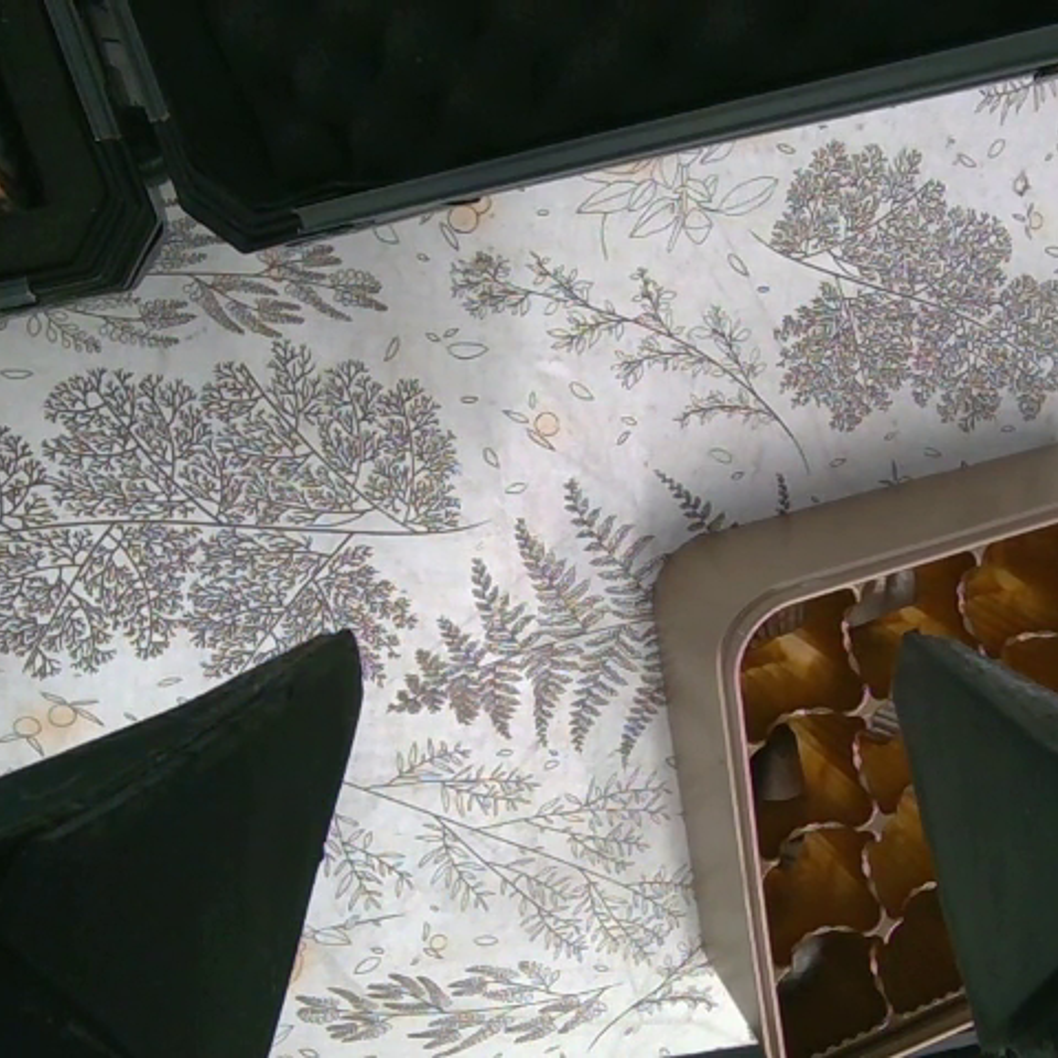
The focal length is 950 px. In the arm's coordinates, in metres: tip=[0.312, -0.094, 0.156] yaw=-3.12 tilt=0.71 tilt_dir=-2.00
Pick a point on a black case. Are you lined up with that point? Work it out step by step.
Black case: pixel (331, 115)
Where the gripper would land, going straight down: (464, 490)
Gap right in the picture: about -0.034 m
Gap up in the picture: about 0.092 m
Picture right, in the arm's axes = (cos(yaw), sin(yaw)) = (cos(-3.12), sin(-3.12)) = (-1.000, -0.022)
Picture up, in the arm's axes = (-sin(yaw), cos(yaw)) = (0.022, -1.000)
Move = gap right * picture right + gap up * picture up = -0.034 * (-1.000, -0.022) + 0.092 * (0.022, -1.000) = (0.036, -0.091) m
New position = tip + move = (0.312, -0.094) + (0.036, -0.091) = (0.348, -0.185) m
Distance to move = sqrt(0.036^2 + (-0.091)^2) = 0.098 m
Lined up (within 0.02 m)? 0.098 >= 0.02, so no
